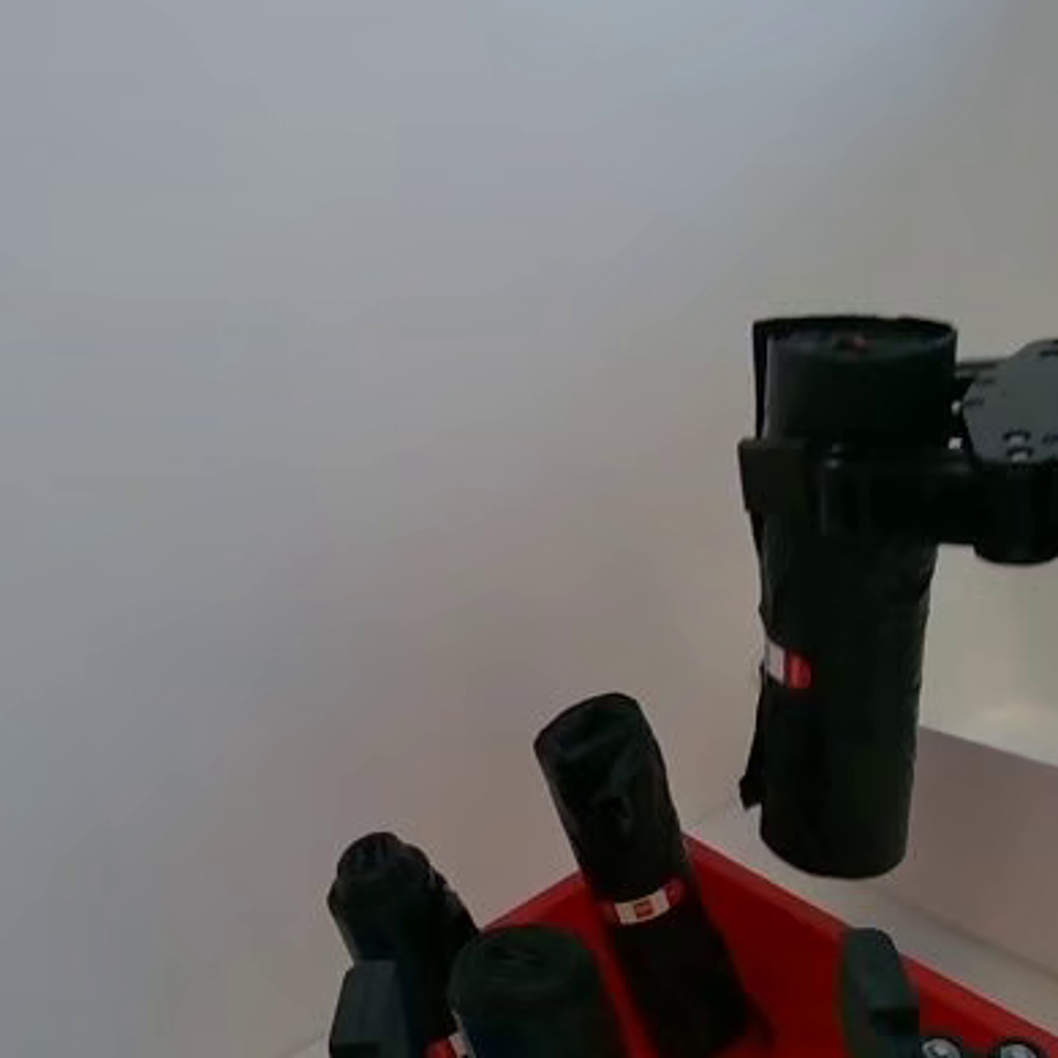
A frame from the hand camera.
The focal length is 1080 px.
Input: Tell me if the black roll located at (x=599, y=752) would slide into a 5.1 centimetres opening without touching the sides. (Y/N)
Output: Y
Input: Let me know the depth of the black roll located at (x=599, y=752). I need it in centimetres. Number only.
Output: 39.5
